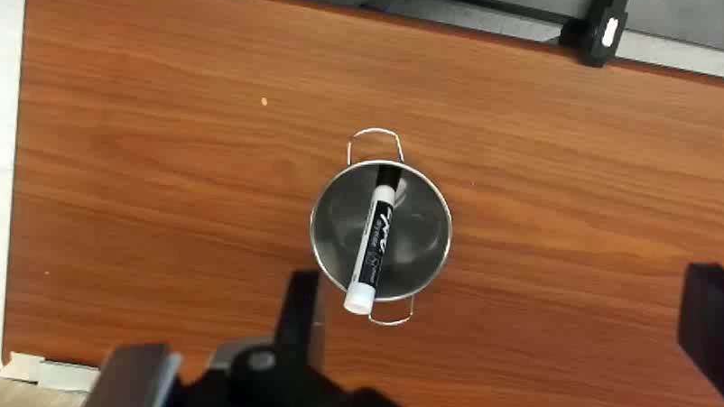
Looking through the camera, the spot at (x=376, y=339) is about 0.53 metres away.
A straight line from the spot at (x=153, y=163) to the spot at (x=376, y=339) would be 0.22 metres long.
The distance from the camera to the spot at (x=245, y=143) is 0.51 metres.
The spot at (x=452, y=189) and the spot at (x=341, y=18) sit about 0.15 metres from each other.
